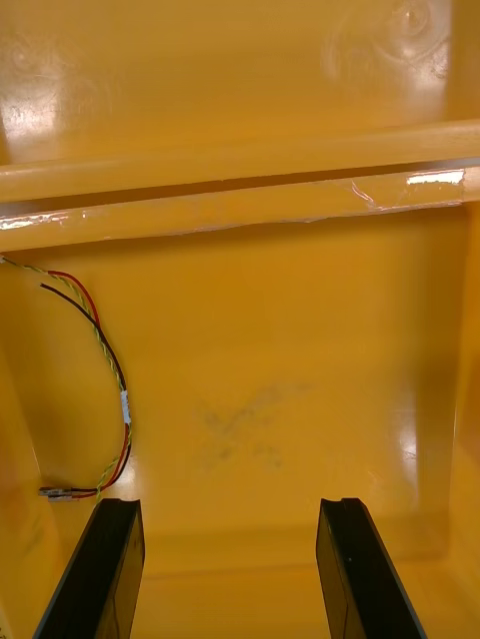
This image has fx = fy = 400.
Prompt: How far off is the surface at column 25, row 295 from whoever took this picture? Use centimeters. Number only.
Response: 24.8

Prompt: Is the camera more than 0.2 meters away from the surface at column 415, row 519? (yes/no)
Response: Yes.

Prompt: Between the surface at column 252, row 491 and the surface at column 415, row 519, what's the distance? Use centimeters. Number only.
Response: 12.8

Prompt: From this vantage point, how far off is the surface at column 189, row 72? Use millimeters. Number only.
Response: 210

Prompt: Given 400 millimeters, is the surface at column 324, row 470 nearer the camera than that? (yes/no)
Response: Yes.

